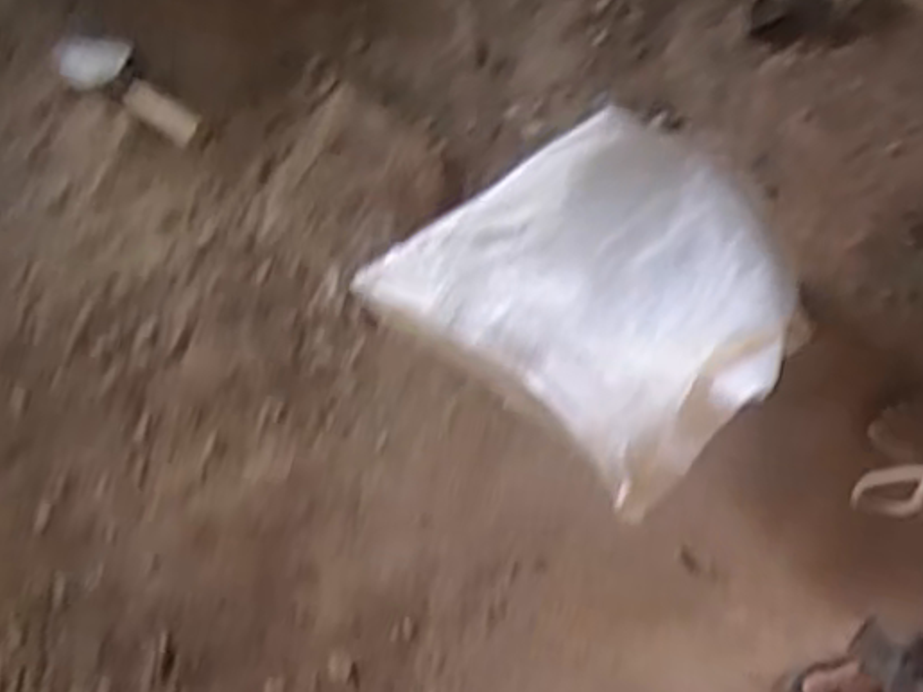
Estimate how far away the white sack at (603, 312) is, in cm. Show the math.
Endpoints: (421, 228), (678, 485)
Actual size ~ 35.8 cm
Apparent size = sqrt((678 - 421)**2 + (485 - 228)**2) = 363 px
Focal length ~ 1120 px
Distance = focal length * actual size / apparent size = 1120 * 35.8 / 363 = 110.5 cm
